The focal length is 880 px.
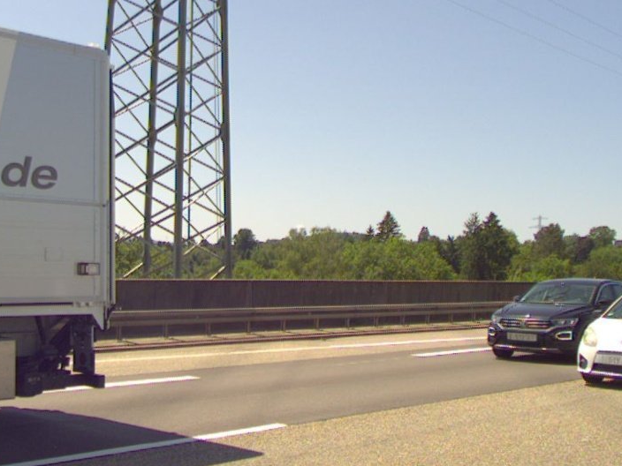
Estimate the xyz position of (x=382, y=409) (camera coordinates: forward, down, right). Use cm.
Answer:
(1031, 197, 79)

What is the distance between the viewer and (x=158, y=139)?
56038 mm

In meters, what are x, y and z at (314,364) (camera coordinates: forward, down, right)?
(15.66, 2.23, 0.02)

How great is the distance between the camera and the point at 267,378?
1333 centimetres

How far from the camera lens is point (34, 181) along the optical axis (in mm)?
7767

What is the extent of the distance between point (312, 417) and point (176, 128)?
40819mm

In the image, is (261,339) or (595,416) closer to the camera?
(595,416)

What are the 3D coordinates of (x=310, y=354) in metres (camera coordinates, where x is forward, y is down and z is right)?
(17.42, 2.30, -0.05)

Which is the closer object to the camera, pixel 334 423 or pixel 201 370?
pixel 334 423

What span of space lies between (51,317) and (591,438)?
5.34 metres

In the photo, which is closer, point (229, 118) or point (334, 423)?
point (334, 423)

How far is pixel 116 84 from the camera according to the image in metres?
8.46

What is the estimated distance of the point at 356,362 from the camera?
1608 centimetres

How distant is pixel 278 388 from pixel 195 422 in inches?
119

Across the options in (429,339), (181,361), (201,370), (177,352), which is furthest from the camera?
(429,339)

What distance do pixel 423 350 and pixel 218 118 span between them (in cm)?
3737

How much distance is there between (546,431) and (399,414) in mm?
1542

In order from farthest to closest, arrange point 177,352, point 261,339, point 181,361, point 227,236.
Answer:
1. point 227,236
2. point 261,339
3. point 177,352
4. point 181,361

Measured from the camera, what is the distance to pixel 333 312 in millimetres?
23659

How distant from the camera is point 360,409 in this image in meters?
10.4

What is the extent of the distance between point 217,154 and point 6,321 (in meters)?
46.3

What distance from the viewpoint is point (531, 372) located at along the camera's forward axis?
578 inches

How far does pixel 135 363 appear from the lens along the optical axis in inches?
593
